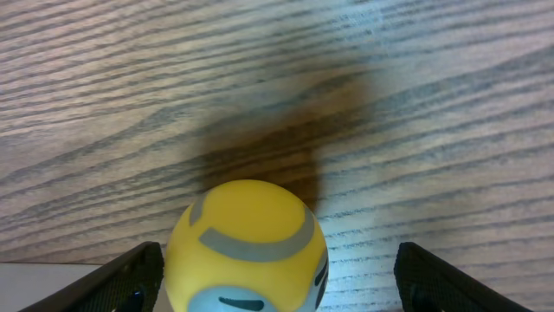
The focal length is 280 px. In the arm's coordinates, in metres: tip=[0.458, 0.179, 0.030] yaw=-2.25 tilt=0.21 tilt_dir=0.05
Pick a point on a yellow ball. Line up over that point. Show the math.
Yellow ball: at (247, 261)
Spot straight below the gripper: (273, 258)
Offset right in the image ≈ -0.005 m
Offset up in the image ≈ 0.010 m
Image right, in the arm's axes = (cos(yaw), sin(yaw)) = (cos(-2.25), sin(-2.25)) = (-0.628, -0.778)
Image up, in the arm's axes = (-sin(yaw), cos(yaw)) = (0.778, -0.628)
Move = offset right * image right + offset up * image up = -0.005 * (-0.628, -0.778) + 0.010 * (0.778, -0.628) = (0.011, -0.002) m
Target = tip + move = (0.458, 0.179) + (0.011, -0.002) = (0.469, 0.177) m
Length of the move = sqrt(0.011^2 + (-0.002)^2) = 0.011 m
Lined up before the move (within 0.02 m)? 0.011 < 0.02, so yes
